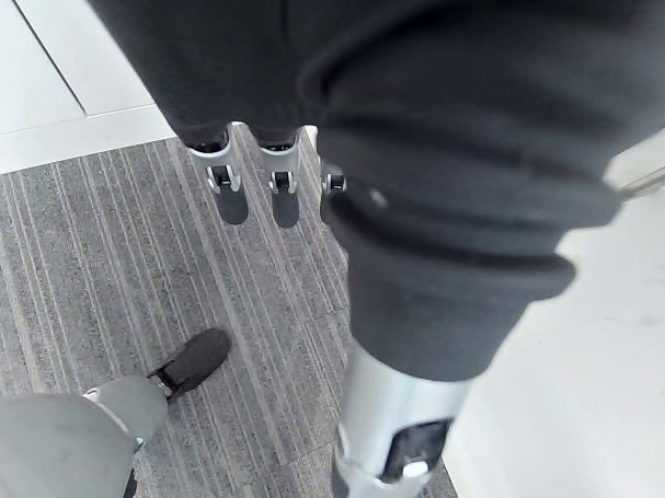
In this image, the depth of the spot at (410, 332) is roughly 2.4 inches.
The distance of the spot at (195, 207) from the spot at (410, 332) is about 24.5 inches.
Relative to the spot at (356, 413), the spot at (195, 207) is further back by 21.5 inches.
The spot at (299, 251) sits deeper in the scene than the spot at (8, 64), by 11.6 inches.
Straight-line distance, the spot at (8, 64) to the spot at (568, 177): 19.6 inches.
